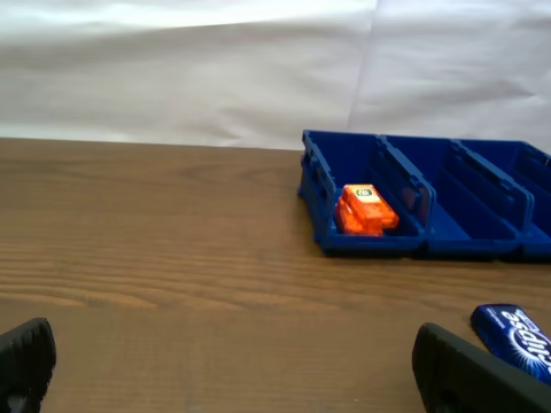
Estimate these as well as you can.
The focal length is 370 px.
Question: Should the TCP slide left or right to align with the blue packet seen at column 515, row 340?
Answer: right

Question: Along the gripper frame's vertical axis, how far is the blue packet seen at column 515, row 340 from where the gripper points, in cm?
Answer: 13.8 down

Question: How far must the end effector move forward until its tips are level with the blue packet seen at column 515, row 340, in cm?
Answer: 14.6

